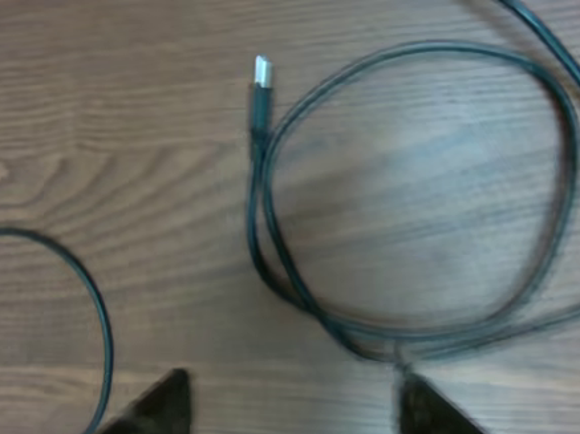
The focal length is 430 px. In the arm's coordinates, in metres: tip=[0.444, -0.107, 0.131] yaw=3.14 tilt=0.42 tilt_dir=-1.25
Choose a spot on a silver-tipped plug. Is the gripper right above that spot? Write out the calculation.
Silver-tipped plug: pixel (262, 61)
Going straight down, the gripper lands at: (334, 289)
Offset right in the picture ~ -0.039 m
Offset up in the picture ~ 0.119 m
Picture right, in the arm's axes = (cos(yaw), sin(yaw)) = (cos(3.14), sin(3.14)) = (-1.000, 0.002)
Picture up, in the arm's axes = (-sin(yaw), cos(yaw)) = (-0.002, -1.000)
Move = offset right * picture right + offset up * picture up = -0.039 * (-1.000, 0.002) + 0.119 * (-0.002, -1.000) = (0.039, -0.119) m
Goal = tip + move = (0.444, -0.107) + (0.039, -0.119) = (0.483, -0.226) m
Distance to move = sqrt(0.039**2 + (-0.119)**2) = 0.125 m
Lined up (within 0.02 m)? 0.125 >= 0.02, so no
